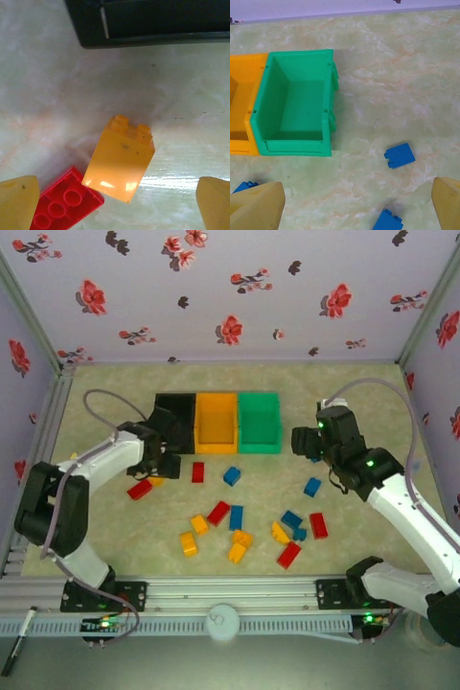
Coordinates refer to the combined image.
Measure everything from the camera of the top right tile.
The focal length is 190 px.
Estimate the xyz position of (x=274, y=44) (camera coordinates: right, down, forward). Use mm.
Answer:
(-175, -175, 471)

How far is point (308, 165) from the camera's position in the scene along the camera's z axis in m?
0.328

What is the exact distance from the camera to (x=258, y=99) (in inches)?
12.01

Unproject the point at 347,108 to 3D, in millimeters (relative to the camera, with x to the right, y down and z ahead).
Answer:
(6, -14, 367)

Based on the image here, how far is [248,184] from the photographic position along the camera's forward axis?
0.990 ft

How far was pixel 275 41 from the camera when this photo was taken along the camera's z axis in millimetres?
478

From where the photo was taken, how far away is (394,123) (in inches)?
13.41

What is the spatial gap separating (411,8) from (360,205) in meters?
0.490

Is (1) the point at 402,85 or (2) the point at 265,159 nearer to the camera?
(2) the point at 265,159

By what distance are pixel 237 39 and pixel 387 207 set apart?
531mm

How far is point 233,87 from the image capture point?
41.2 cm

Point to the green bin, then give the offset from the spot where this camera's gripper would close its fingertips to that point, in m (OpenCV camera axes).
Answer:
(298, 103), offset (-0.101, -0.060, 0.291)

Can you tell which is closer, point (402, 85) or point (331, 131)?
point (331, 131)

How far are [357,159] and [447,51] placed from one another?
303 mm

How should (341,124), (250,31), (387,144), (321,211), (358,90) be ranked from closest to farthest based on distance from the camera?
1. (321,211)
2. (387,144)
3. (341,124)
4. (358,90)
5. (250,31)

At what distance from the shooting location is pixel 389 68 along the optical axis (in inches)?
15.54

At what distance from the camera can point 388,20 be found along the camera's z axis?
1.503 feet

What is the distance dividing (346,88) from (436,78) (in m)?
0.184
